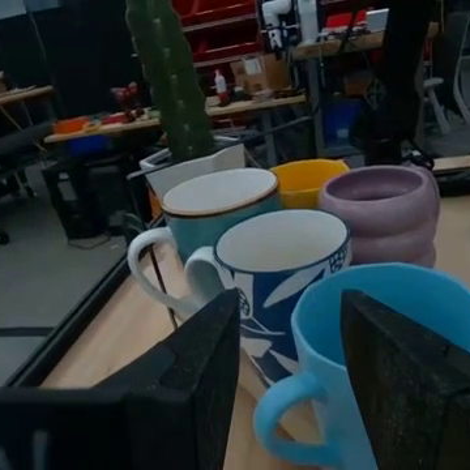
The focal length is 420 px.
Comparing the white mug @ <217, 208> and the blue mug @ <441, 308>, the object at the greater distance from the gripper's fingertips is the white mug.
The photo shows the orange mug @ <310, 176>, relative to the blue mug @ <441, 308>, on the left.
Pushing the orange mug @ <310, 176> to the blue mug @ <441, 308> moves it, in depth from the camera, closer
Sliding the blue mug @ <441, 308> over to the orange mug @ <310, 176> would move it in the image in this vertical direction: up.
